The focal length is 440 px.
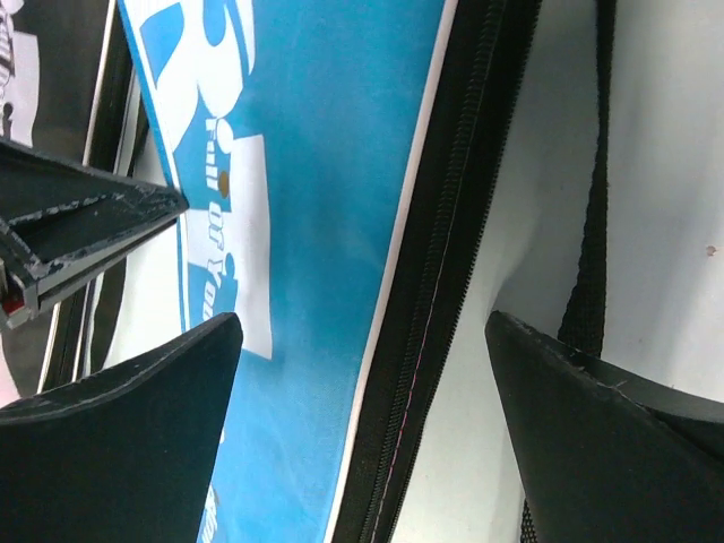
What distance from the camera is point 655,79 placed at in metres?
0.115

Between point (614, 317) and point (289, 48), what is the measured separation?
12.9cm

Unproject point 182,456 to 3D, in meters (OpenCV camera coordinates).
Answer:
(-0.044, 0.043, 0.104)

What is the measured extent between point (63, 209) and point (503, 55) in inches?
6.95

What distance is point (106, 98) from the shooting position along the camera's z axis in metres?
0.255

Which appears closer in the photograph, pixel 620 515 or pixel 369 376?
pixel 620 515

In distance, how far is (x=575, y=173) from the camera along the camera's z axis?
0.424 ft

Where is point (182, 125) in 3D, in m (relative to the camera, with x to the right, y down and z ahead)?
(-0.078, -0.064, 0.187)

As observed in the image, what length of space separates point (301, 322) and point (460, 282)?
57 millimetres

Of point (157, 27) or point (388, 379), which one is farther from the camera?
point (157, 27)

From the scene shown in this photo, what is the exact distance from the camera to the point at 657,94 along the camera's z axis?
0.115 metres

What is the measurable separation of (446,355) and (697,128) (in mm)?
102

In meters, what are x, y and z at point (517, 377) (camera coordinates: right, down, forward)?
(0.042, 0.029, 0.124)

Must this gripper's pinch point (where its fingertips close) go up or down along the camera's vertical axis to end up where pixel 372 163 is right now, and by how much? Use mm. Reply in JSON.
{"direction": "up", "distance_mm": 49}

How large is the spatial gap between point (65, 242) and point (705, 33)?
222 millimetres

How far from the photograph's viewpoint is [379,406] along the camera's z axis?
15.0 centimetres

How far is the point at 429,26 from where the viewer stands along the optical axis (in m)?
0.111

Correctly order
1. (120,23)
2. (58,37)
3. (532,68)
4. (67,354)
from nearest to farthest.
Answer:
(532,68), (120,23), (58,37), (67,354)

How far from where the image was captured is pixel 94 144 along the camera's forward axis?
0.267 m

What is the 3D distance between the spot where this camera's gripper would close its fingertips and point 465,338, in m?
0.038

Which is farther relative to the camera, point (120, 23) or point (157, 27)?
point (120, 23)

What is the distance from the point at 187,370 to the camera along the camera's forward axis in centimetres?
10.7

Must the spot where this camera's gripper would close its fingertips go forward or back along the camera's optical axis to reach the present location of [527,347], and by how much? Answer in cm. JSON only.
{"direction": "back", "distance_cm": 3.4}

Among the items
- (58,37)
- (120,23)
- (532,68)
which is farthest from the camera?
(58,37)

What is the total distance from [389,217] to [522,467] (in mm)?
79

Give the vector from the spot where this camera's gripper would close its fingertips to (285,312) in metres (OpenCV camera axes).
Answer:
(-0.028, -0.003, 0.009)

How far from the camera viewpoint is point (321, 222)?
143 millimetres
